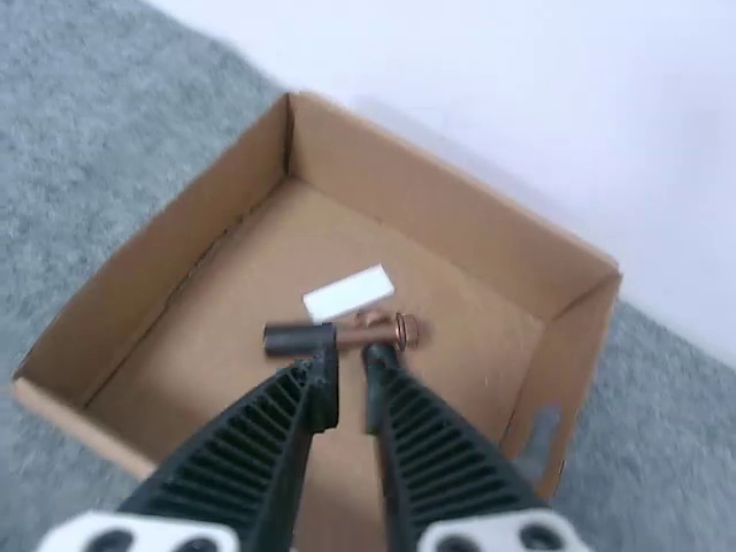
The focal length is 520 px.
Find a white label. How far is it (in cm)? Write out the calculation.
Pixel: (347, 293)
Endpoints: (307, 312), (389, 278)
Size in the image = √((389 − 307)² + (312 − 278)²) = 89 px
Real size ≈ 5.1 cm
Distance = focal length × real size / size in the image = 520 × 5.1 / 89 = 29.8 cm
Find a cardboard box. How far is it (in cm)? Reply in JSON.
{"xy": [162, 289], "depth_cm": 25.1}
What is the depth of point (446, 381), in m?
0.278
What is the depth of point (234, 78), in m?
0.339
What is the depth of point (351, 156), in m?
0.277
